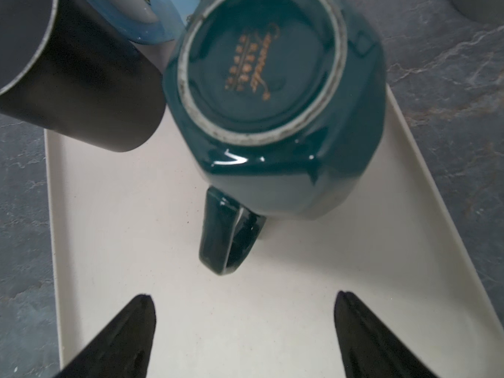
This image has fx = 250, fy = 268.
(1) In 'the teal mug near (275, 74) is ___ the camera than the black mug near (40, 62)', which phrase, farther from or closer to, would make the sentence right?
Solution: closer to
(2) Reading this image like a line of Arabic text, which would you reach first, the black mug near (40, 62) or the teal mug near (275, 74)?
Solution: the teal mug
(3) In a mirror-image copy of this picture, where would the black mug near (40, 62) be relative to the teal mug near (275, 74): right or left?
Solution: right
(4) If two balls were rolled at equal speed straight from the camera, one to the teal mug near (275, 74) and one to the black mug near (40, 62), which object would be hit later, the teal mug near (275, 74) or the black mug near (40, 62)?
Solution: the black mug
